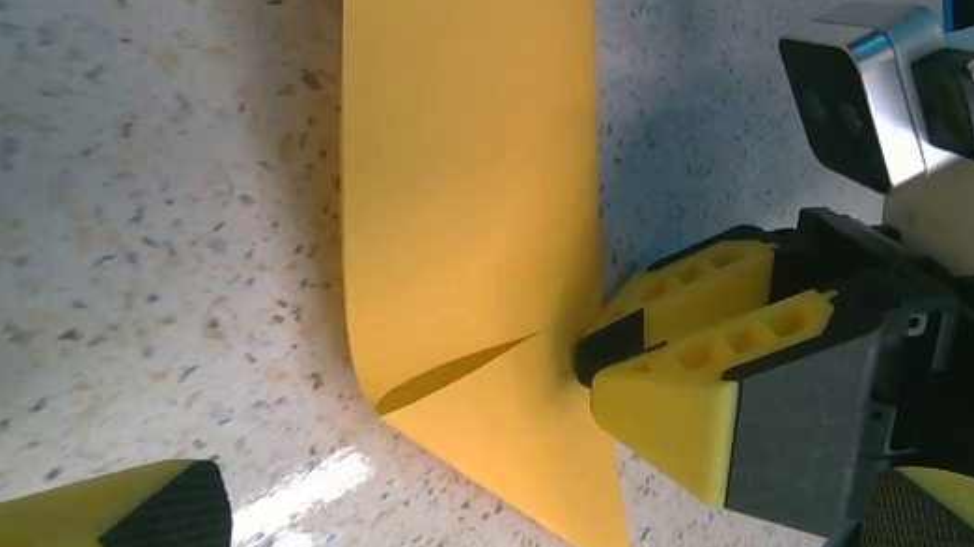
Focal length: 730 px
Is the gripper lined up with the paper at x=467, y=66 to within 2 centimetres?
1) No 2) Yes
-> 1)
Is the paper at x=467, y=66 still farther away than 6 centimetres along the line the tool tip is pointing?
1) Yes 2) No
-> 1)
